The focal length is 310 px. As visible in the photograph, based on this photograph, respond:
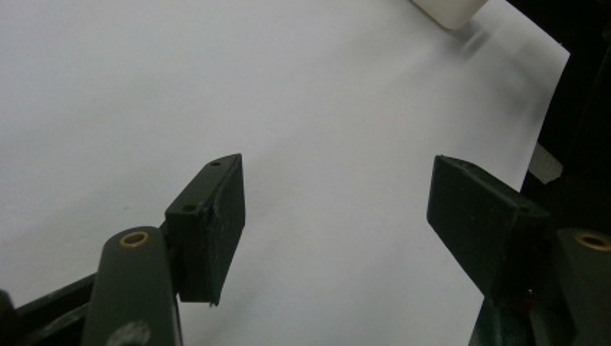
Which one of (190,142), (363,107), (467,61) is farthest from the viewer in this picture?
(467,61)

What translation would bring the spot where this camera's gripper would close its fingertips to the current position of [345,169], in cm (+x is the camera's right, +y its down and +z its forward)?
(1.7, -0.9, 9.6)

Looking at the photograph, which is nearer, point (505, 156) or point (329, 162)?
point (329, 162)

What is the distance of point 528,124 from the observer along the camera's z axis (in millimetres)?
322

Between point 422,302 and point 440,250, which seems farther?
point 440,250

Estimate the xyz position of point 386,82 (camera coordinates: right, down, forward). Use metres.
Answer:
(0.072, -0.078, 0.270)

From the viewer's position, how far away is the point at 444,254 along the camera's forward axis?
0.204 meters

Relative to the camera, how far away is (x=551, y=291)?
0.218ft

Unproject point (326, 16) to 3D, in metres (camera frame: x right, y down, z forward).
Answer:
(0.021, -0.144, 0.286)

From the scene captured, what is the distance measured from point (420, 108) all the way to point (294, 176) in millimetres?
143

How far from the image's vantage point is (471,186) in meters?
0.087

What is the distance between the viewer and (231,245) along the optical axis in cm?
9.1

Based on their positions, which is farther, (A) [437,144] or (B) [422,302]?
(A) [437,144]

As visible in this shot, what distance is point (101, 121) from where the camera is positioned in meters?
0.166

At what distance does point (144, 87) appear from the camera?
0.185m

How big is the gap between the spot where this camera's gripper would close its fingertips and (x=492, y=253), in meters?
0.052

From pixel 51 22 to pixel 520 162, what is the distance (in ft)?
1.225

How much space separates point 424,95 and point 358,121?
0.087m

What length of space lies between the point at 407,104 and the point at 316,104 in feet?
0.287

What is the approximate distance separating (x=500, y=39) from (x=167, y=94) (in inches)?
16.27

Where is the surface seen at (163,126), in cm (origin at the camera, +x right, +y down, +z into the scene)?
(-8.0, -2.6, 17.8)

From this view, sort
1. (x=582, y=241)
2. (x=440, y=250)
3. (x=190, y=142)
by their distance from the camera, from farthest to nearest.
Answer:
(x=440, y=250)
(x=190, y=142)
(x=582, y=241)

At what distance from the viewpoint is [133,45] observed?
0.196m

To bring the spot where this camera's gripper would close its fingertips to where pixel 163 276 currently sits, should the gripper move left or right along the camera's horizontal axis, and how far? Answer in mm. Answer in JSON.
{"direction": "left", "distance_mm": 37}

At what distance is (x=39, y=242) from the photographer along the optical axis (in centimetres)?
13.2

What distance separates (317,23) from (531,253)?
25.7 centimetres

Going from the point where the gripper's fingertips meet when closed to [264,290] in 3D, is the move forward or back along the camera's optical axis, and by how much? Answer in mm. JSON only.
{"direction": "forward", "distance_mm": 42}
